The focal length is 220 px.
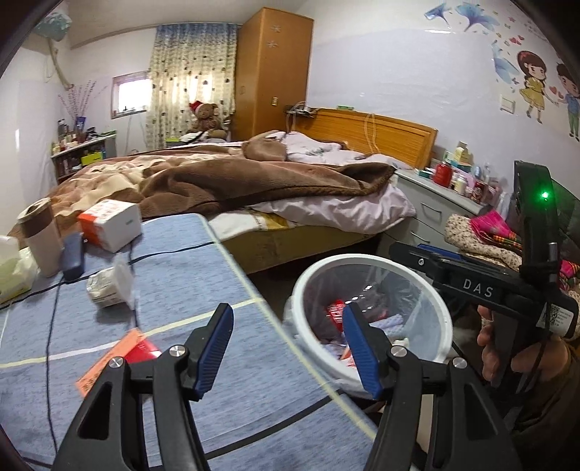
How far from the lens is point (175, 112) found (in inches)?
75.77

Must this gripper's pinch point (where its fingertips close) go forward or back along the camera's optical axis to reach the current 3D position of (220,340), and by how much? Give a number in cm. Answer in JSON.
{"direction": "back", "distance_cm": 3.8}

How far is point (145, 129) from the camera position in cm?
187.2

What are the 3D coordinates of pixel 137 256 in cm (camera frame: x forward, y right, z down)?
(32.3, -25.8, 1.0)

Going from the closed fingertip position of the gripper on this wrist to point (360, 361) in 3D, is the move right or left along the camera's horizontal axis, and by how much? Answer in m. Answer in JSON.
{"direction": "right", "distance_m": 0.032}

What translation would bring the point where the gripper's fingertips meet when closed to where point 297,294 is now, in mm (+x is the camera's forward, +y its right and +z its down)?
(158, 13, 23)

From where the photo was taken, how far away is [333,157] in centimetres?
120.4

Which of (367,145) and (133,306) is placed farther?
(367,145)

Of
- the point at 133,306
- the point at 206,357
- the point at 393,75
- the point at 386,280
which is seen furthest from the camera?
the point at 393,75

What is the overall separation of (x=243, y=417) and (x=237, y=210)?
64.2 cm

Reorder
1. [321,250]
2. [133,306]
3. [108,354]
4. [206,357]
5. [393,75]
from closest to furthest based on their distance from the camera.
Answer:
[206,357], [108,354], [133,306], [321,250], [393,75]

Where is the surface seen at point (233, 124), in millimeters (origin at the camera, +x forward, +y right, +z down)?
(2246, -613, -1461)

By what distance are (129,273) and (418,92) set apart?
159.1 cm

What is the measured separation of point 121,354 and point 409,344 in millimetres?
417

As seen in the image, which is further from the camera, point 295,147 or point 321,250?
point 295,147

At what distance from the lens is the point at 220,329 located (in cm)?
9.6

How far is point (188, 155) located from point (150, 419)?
154.1cm

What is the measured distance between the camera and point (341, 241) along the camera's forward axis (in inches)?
34.40

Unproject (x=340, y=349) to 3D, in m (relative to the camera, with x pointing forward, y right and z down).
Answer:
(0.340, 0.089, 0.164)

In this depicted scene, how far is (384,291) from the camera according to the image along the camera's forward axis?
38.0cm

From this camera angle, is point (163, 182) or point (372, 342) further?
point (163, 182)

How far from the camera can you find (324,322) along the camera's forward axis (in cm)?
38.0

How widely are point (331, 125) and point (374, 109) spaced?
39.1 cm

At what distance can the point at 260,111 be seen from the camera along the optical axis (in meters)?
1.752

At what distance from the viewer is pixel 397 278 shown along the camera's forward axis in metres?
0.360

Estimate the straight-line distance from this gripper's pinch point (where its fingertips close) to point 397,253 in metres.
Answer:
0.106

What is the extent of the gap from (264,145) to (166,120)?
69.44 inches
